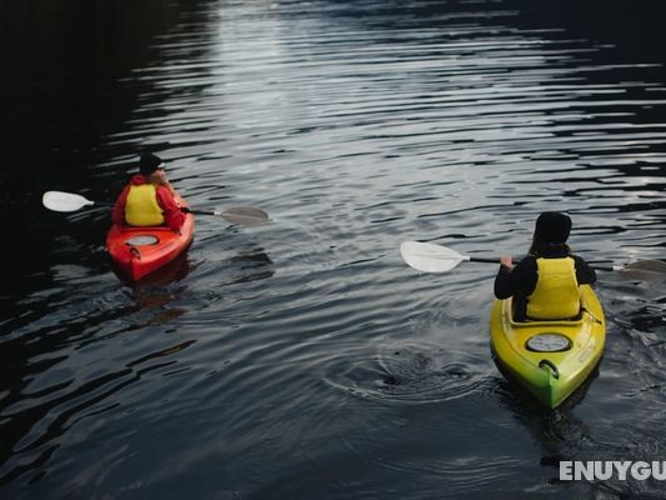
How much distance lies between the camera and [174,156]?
22.2 meters

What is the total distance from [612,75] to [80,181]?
19256 millimetres

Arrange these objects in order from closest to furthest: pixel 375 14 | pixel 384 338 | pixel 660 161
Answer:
1. pixel 384 338
2. pixel 660 161
3. pixel 375 14

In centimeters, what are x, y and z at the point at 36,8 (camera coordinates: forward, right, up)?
(6086, -2120, 1731)

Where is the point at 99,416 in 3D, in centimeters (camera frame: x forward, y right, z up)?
(939, -258, -184)

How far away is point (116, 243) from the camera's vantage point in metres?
14.0

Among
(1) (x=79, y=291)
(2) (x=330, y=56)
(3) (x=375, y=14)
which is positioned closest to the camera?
(1) (x=79, y=291)

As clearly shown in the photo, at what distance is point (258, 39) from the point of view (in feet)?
156

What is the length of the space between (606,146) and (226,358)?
43.9ft

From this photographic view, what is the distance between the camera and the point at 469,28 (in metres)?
45.9

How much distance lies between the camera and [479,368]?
33.2ft

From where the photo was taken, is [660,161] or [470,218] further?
[660,161]

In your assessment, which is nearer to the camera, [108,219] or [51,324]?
[51,324]

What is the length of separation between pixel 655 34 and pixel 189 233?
3153 centimetres

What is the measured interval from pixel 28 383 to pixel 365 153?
12679 mm

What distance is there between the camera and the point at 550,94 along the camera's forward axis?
27.5 metres

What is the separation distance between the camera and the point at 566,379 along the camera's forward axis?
9.00 meters

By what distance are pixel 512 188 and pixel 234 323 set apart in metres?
8.12

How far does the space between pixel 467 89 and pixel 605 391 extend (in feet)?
69.4

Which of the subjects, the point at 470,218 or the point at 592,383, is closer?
the point at 592,383

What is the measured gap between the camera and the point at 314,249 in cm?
1458

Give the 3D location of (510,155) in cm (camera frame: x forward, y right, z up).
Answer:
(2033, 425, 226)

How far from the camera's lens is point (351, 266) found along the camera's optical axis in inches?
536
